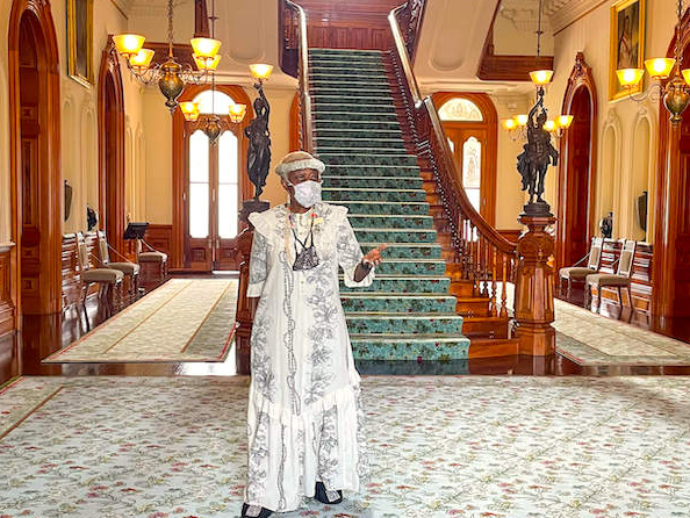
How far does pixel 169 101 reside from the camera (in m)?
9.40

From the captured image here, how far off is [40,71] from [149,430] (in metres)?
7.00

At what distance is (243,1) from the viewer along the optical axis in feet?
48.9

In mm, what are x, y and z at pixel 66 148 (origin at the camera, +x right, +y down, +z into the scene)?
(-3995, -1597, 12195)

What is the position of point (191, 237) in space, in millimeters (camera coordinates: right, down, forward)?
(-3431, -481, 18831)

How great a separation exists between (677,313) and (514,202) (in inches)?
338

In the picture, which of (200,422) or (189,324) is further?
(189,324)

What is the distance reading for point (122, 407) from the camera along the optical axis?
6.22 metres

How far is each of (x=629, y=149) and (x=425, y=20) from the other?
467 cm

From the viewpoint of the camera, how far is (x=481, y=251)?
9385 millimetres

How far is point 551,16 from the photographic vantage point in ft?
55.1

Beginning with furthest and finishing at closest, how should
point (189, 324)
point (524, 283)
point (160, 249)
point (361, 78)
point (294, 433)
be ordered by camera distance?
point (160, 249) > point (361, 78) > point (189, 324) > point (524, 283) > point (294, 433)

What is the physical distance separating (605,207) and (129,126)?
30.4ft

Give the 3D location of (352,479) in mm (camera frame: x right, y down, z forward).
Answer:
(39, 1082, 4099)

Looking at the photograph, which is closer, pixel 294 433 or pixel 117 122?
pixel 294 433

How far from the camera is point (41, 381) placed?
7.05 m

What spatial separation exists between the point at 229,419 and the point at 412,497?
1.96m

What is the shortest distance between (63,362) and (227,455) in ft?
11.2

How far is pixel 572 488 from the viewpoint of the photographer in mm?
4432

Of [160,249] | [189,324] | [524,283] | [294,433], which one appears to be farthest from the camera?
[160,249]

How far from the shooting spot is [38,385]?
6.90 m

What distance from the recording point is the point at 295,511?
4.10m

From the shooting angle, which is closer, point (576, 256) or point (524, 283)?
point (524, 283)
